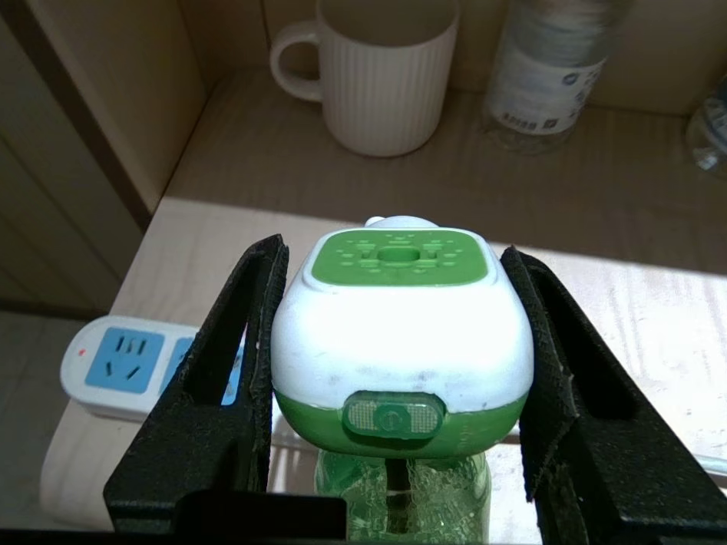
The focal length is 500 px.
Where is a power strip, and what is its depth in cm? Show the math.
Location: (126, 364)
Edge pixels: (118, 417), (134, 318)
Size in the image = √((134 - 118)² + (417 - 318)²) = 100 px
Real size ≈ 5.6 cm
Depth = focal length · real size / size in the image = 500 · 5.6 / 100 = 28.0 cm
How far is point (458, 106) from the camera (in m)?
0.410
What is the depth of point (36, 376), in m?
1.057
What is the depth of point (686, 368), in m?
0.298
